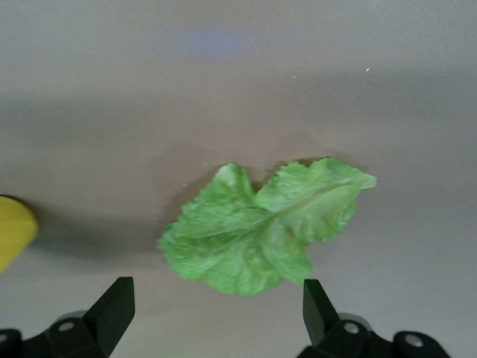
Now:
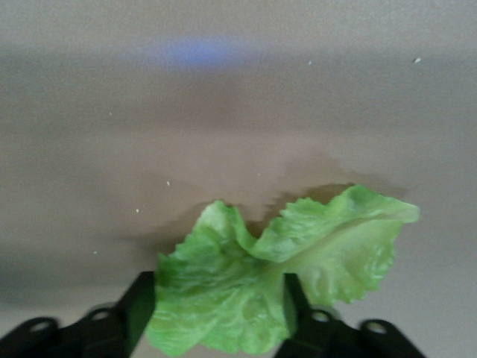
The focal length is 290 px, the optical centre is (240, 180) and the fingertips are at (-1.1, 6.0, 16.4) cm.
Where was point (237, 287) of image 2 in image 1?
[241, 231]
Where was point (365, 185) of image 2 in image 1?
[337, 158]
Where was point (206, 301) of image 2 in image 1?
[216, 240]
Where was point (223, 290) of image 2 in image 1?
[230, 232]
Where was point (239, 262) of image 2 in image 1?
[244, 210]
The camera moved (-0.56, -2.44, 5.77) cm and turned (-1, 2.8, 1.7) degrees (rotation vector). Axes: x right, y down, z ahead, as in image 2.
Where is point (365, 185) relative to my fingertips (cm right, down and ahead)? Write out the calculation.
Same point in image 1: (337, 158)
Lens distortion: small
With the camera's turn undone = (337, 158) rotated by (1, -2.8, -1.7) degrees = (321, 151)
Shift in x = 321 − 365 = -44 px
Pixels from centre = 321 − 240 = 81 px
Depth = (focal length × move right − pixels from centre × move ahead) / shift = (290 × (-0.56) − 81 × 5.77) / (-44) = (-162.4 − 467.37) / (-44) = -629.77 / (-44) = 14.3 cm
Right of the camera = (x − centre x) × depth / focal length = (365 − 240) × 14.3 / 290 = 6.2 cm
Down from the camera = (y − centre y) × depth / focal length = (185 − 180) × 14.3 / 290 = 0.2 cm
Offset = (right, down, depth) − fingertips = (6.2, 0.2, 14.3) − (-1.1, 6.0, 16.4) = (7.3, -5.8, -2.1) cm
Between the fingers? no
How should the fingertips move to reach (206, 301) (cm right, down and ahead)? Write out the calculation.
Same point in image 1: (216, 240)
Lens distortion: small
With the camera's turn undone = (216, 240) rotated by (1, -2.8, -1.7) degrees = (203, 236)
Shift in y = 236 − 301 = -65 px
Pixels from centre = 236 − 180 = 56 px
Depth = (focal length × move down − pixels from centre × move ahead) / shift = (290 × (-2.44) − 56 × 5.77) / (-65) = (-707.6 − 323.12) / (-65) = -1030.72 / (-65) = 15.9 cm
Right of the camera = (x − centre x) × depth / focal length = (206 − 240) × 15.9 / 290 = -1.9 cm
Down from the camera = (y − centre y) × depth / focal length = (301 − 180) × 15.9 / 290 = 6.6 cm
Offset = (right, down, depth) − fingertips = (-1.9, 6.6, 15.9) − (-1.1, 6.0, 16.4) = (-0.8, 0.6, -0.5) cm
Between the fingers? yes
